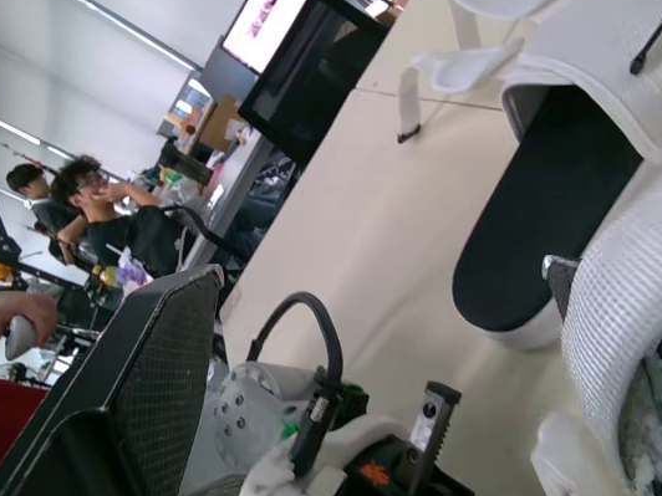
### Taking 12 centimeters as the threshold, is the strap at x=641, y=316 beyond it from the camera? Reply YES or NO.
NO

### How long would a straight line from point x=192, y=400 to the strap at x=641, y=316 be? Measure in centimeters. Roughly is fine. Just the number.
7

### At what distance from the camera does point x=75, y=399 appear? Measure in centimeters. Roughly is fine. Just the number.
6

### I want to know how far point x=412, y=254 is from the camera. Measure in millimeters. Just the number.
357

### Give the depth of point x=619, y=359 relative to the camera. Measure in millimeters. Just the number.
68

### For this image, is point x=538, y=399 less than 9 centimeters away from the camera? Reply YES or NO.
NO

